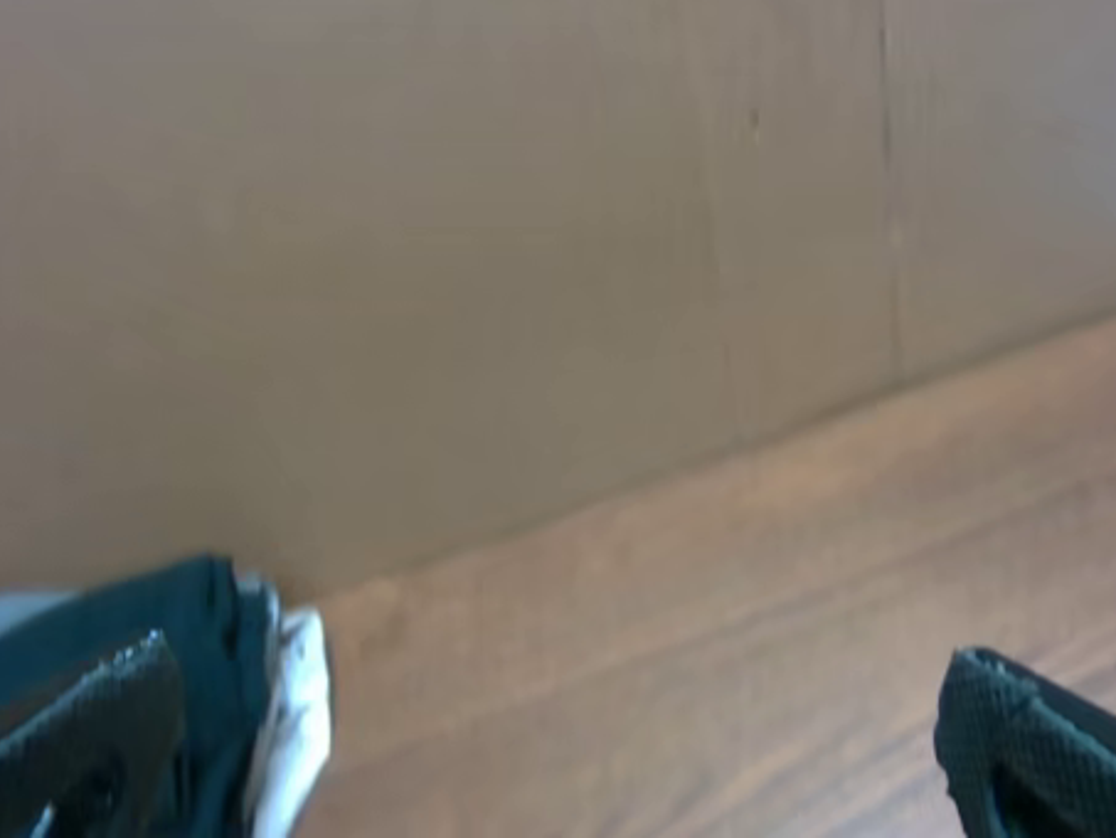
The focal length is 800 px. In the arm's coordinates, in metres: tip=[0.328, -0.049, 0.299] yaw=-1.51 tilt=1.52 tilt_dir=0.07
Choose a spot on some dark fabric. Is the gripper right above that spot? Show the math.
Dark fabric: at (186, 602)
Where the gripper would land: below the image
Gap right in the image: about -0.259 m
Gap up in the image: about 0.263 m
Image right, in the arm's axes = (cos(yaw), sin(yaw)) = (cos(-1.51), sin(-1.51)) = (0.061, -0.998)
Image up, in the arm's axes = (-sin(yaw), cos(yaw)) = (0.998, 0.061)
Move = gap right * image right + gap up * image up = -0.259 * (0.061, -0.998) + 0.263 * (0.998, 0.061) = (0.247, 0.275) m
New position = tip + move = (0.328, -0.049) + (0.247, 0.275) = (0.575, 0.226) m
Distance to move = sqrt(0.247^2 + 0.275^2) = 0.370 m
Lined up (within 0.02 m)? 0.370 >= 0.02, so no
